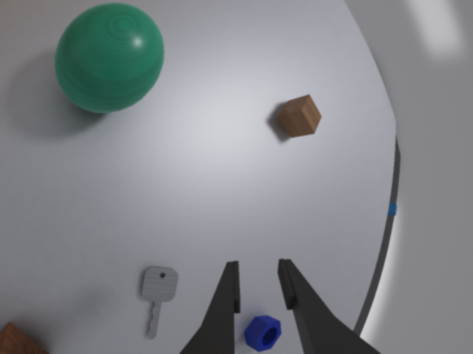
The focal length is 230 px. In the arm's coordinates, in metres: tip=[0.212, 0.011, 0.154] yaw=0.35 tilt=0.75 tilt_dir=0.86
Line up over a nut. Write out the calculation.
Nut: pixel (259, 330)
Where the gripper would land if lowered straight down: (181, 237)
Error right in the image ≈ 0.059 m
Error up in the image ≈ -0.096 m
Image right, in the arm's axes = (cos(yaw), sin(yaw)) = (cos(0.35), sin(0.35)) = (0.939, 0.343)
Image up, in the arm's axes = (-sin(yaw), cos(yaw)) = (-0.343, 0.939)
Move = error right * image right + error up * image up = 0.059 * (0.939, 0.343) + (-0.096) * (-0.343, 0.939) = (0.088, -0.070) m
New position = tip + move = (0.212, 0.011) + (0.088, -0.070) = (0.300, -0.059) m
Distance to move = sqrt(0.088^2 + (-0.070)^2) = 0.112 m
Lined up to begin with (within 0.02 m)? 0.112 >= 0.02, so no
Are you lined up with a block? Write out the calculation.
Block: pixel (300, 116)
Where the gripper would land if lowered straight down: (181, 237)
Error right in the image ≈ 0.105 m
Error up in the image ≈ 0.095 m
Image right, in the arm's axes = (cos(yaw), sin(yaw)) = (cos(0.35), sin(0.35)) = (0.939, 0.343)
Image up, in the arm's axes = (-sin(yaw), cos(yaw)) = (-0.343, 0.939)
Move = error right * image right + error up * image up = 0.105 * (0.939, 0.343) + 0.095 * (-0.343, 0.939) = (0.066, 0.125) m
New position = tip + move = (0.212, 0.011) + (0.066, 0.125) = (0.278, 0.136) m
Distance to move = sqrt(0.066^2 + 0.125^2) = 0.141 m
Lined up (within 0.02 m)? 0.141 >= 0.02, so no
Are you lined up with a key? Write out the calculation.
Key: pixel (157, 292)
Where the gripper would land if lowered straight down: (181, 237)
Error right in the image ≈ -0.022 m
Error up in the image ≈ -0.034 m
Image right, in the arm's axes = (cos(yaw), sin(yaw)) = (cos(0.35), sin(0.35)) = (0.939, 0.343)
Image up, in the arm's axes = (-sin(yaw), cos(yaw)) = (-0.343, 0.939)
Move = error right * image right + error up * image up = -0.022 * (0.939, 0.343) + (-0.034) * (-0.343, 0.939) = (-0.009, -0.039) m
New position = tip + move = (0.212, 0.011) + (-0.009, -0.039) = (0.203, -0.028) m
Distance to move = sqrt((-0.009)^2 + (-0.039)^2) = 0.040 m
Lined up (within 0.02 m)? 0.040 >= 0.02, so no
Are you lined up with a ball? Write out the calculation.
Ball: pixel (109, 57)
Where the gripper would land if lowered straight down: (181, 237)
Error right in the image ≈ -0.058 m
Error up in the image ≈ 0.084 m
Image right, in the arm's axes = (cos(yaw), sin(yaw)) = (cos(0.35), sin(0.35)) = (0.939, 0.343)
Image up, in the arm's axes = (-sin(yaw), cos(yaw)) = (-0.343, 0.939)
Move = error right * image right + error up * image up = -0.058 * (0.939, 0.343) + 0.084 * (-0.343, 0.939) = (-0.083, 0.059) m
New position = tip + move = (0.212, 0.011) + (-0.083, 0.059) = (0.129, 0.070) m
Distance to move = sqrt((-0.083)^2 + 0.059^2) = 0.102 m
Lined up (within 0.02 m)? 0.102 >= 0.02, so no
